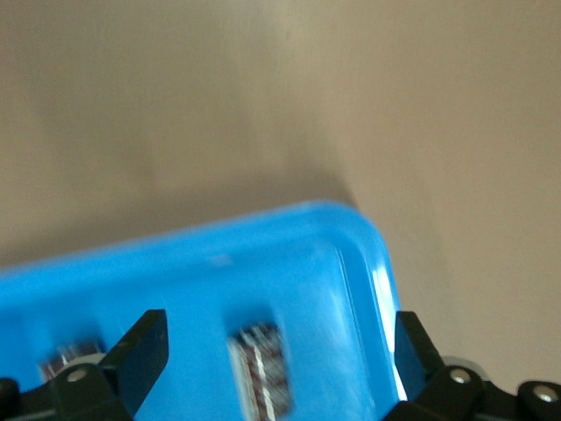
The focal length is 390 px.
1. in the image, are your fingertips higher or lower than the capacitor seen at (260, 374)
higher
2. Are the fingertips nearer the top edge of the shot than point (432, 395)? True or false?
true
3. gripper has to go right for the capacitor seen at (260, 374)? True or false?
false
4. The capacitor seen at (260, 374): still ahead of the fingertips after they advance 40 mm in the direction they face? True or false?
true
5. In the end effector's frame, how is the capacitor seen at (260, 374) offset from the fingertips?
left: 17 mm / down: 56 mm / forward: 61 mm
